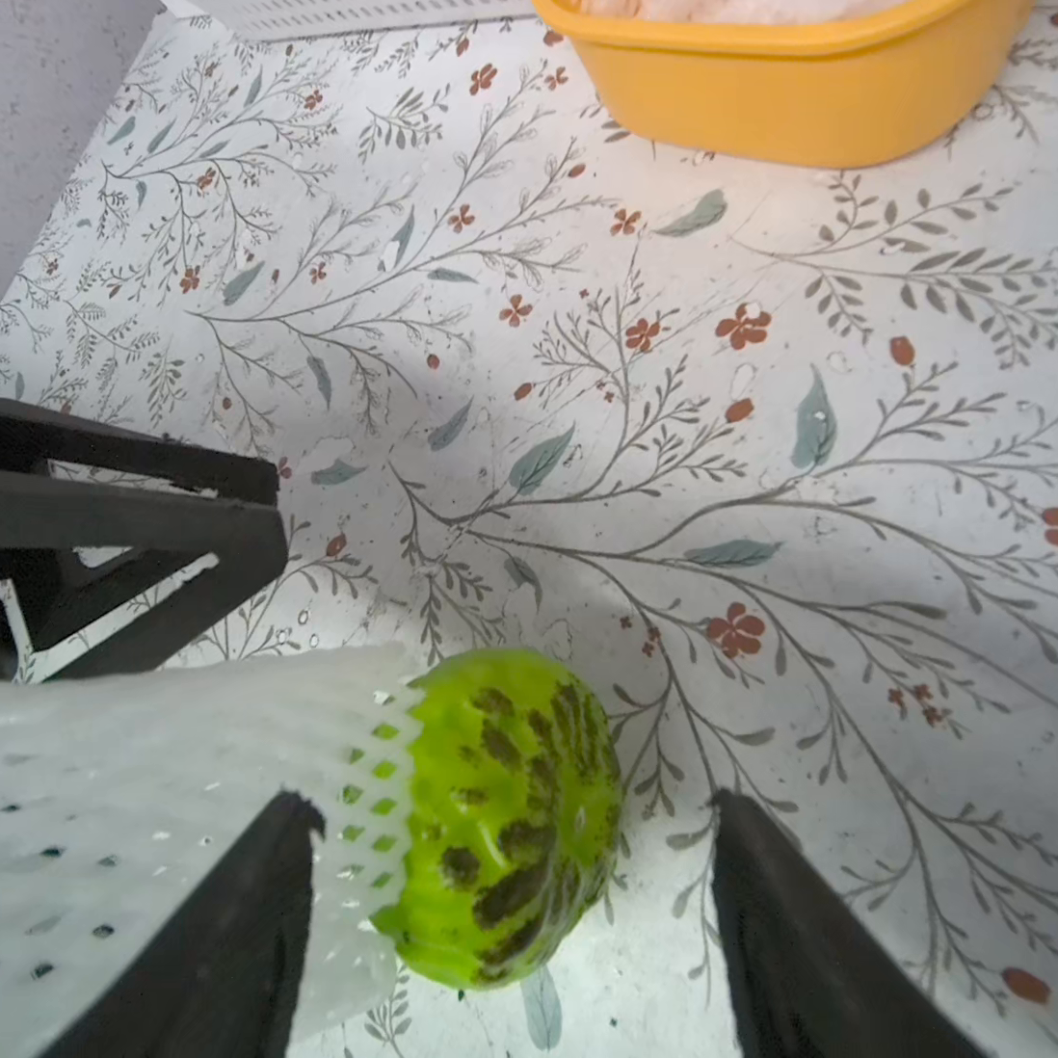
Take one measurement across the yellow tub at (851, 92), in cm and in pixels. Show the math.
Real size ≈ 13.2 cm
Opposite edges: (565, 34), (1015, 34)
Size in pixels = 1015 - 565 = 450 px
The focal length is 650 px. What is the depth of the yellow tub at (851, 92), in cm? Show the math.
Depth = focal length · real size / size in pixels = 650 · 13.2 / 450 = 19.1 cm
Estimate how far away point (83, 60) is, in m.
0.578
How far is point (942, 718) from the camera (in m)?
0.167
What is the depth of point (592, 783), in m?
0.163
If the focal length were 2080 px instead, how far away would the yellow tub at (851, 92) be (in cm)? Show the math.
Depth = focal length · real size / size in pixels = 2080 · 13.2 / 450 = 61.0 cm
